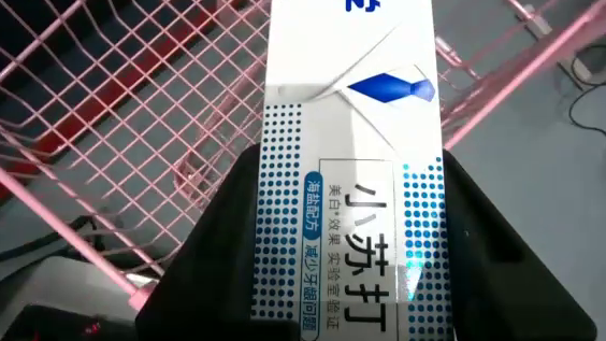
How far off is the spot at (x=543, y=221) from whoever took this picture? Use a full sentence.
From where the picture was taken, the spot at (x=543, y=221) is about 105.0 cm away.

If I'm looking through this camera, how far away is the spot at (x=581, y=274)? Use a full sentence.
The range from the camera to the spot at (x=581, y=274) is 104.7 cm.

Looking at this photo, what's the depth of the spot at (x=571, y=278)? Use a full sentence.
The depth of the spot at (x=571, y=278) is 104.3 cm.

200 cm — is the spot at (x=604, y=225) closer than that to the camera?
yes

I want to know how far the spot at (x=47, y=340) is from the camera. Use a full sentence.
The spot at (x=47, y=340) sits 68.5 cm from the camera.

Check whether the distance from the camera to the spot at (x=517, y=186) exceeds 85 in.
no

